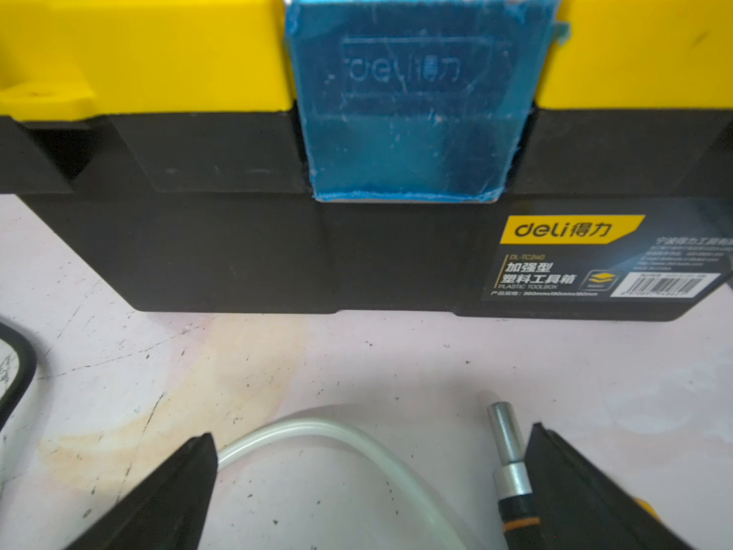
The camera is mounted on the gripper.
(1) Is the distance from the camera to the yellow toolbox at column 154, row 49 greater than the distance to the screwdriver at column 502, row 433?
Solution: no
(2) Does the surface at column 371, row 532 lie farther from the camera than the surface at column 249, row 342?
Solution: no
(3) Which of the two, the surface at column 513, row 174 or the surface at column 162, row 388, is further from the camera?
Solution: surface at column 162, row 388
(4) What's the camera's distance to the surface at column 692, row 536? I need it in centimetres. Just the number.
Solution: 13.9
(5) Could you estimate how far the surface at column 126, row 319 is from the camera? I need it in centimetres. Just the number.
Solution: 21.0
